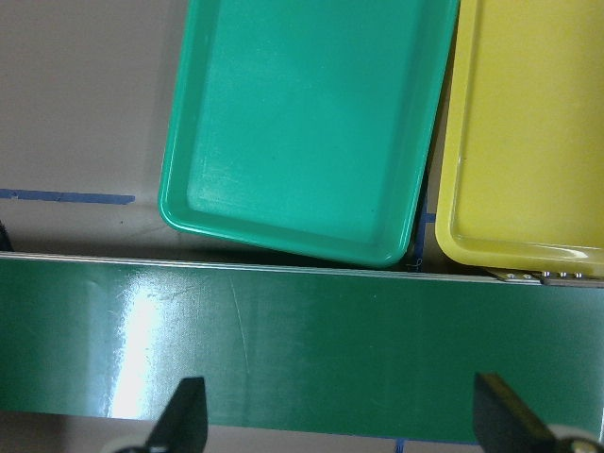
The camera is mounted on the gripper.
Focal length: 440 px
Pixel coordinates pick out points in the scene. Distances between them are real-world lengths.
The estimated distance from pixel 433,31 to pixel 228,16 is 0.202 metres.
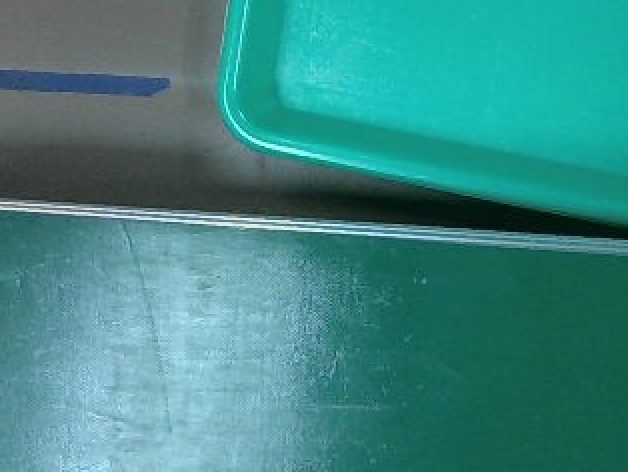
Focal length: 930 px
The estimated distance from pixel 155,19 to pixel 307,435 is 0.218 metres.
